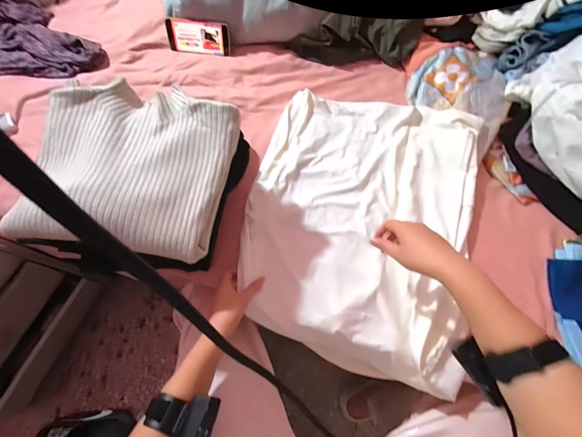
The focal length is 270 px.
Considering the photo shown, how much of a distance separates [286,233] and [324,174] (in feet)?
0.52

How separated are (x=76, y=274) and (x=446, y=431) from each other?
0.99 meters

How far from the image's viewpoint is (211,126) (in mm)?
437

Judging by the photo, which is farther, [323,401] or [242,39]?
[323,401]

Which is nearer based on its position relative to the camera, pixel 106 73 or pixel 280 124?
pixel 280 124

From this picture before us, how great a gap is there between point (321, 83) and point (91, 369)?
1137 millimetres

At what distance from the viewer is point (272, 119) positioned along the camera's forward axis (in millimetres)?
668

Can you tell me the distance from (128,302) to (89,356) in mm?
190

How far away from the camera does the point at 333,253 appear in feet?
1.73

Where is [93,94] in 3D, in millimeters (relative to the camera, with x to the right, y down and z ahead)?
(-334, -210, 460)

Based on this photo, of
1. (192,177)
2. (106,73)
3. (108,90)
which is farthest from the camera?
(106,73)

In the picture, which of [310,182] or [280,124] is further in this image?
[280,124]

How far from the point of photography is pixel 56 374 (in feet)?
2.78

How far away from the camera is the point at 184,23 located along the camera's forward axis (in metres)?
0.73

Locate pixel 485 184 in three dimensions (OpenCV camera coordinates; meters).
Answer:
(0.420, -0.074, 0.588)

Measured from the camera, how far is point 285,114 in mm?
657

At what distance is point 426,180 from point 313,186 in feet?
0.81

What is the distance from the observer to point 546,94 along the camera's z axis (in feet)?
1.78

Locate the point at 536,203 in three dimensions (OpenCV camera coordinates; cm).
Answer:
(53.1, -3.2, 58.9)

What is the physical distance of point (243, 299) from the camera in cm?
44.3

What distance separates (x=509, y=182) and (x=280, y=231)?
0.52 metres

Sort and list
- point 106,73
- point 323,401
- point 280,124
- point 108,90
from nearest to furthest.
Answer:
point 108,90, point 280,124, point 106,73, point 323,401

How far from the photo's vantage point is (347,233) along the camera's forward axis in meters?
0.54
